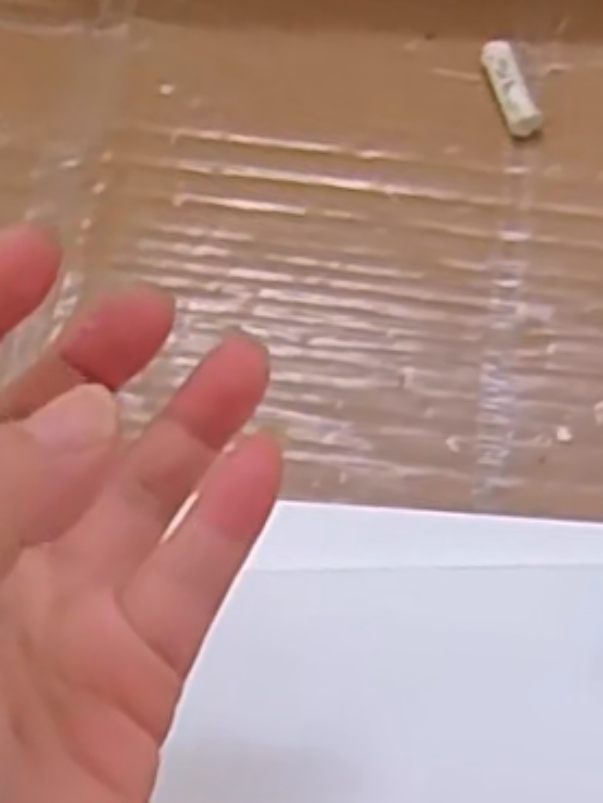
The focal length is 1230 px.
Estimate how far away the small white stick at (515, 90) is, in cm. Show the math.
Opposite edges: (491, 40), (532, 138)
Actual size ≈ 4.5 cm
Apparent size = √((532 - 491)² + (138 - 40)²) = 106 px
Distance from the camera = focal length × actual size / apparent size = 1230 × 4.5 / 106 = 52.2 cm
